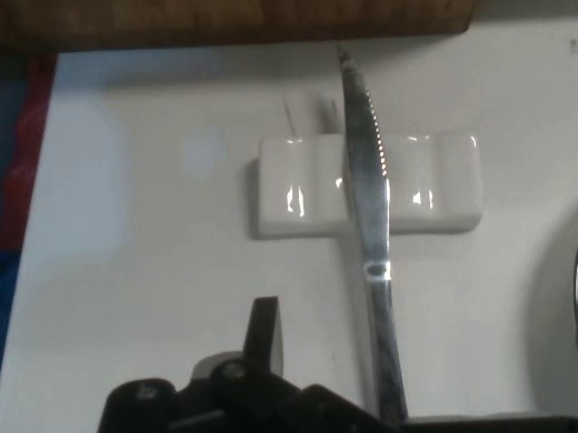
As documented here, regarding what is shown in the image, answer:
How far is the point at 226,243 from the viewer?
0.318 metres

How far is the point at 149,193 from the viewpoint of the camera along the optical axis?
33.1 cm

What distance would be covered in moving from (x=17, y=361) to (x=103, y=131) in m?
0.119

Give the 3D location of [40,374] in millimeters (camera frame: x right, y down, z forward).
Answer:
(-108, 69, 300)

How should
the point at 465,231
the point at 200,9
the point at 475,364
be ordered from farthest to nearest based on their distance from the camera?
1. the point at 200,9
2. the point at 465,231
3. the point at 475,364

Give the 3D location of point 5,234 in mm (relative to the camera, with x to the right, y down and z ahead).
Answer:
(-237, 15, 572)

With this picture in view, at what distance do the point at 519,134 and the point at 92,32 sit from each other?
225mm

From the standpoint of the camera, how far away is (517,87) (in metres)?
0.343

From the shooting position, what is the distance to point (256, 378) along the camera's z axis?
0.405 feet

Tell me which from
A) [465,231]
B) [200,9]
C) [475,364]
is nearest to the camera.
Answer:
[475,364]

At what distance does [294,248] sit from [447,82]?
12.1 cm

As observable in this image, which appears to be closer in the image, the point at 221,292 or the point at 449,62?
the point at 221,292

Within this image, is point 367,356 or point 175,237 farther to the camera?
point 175,237

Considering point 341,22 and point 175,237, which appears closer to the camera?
point 175,237

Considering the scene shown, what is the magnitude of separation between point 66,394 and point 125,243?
0.071m

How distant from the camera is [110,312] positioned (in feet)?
1.014

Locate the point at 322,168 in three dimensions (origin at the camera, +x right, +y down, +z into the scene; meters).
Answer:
(0.016, -0.022, 0.310)

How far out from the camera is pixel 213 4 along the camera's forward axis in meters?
0.336

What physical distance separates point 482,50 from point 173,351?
219 mm

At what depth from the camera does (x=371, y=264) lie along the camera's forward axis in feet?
0.986

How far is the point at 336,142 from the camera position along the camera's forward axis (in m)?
0.313

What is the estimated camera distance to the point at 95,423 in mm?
291

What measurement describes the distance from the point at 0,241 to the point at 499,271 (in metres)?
0.431
